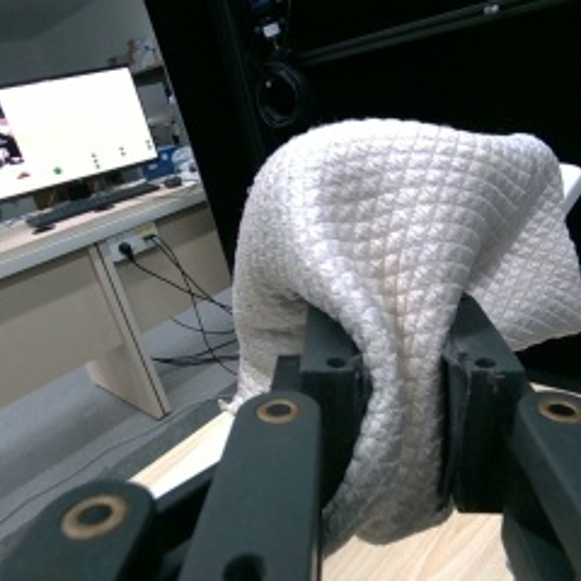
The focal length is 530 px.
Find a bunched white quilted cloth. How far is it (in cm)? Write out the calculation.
Location: (403, 269)
Edge pixels: (399, 535), (422, 124)
Span in pixels = √((422 − 399)² + (535 − 124)²) = 412 px
Actual span ≈ 7.3 cm
Depth = focal length × actual span ÷ span in pixels = 530 × 7.3 ÷ 412 = 9.4 cm
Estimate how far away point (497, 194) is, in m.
0.102
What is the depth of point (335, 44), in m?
1.340
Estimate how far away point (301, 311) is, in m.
0.113
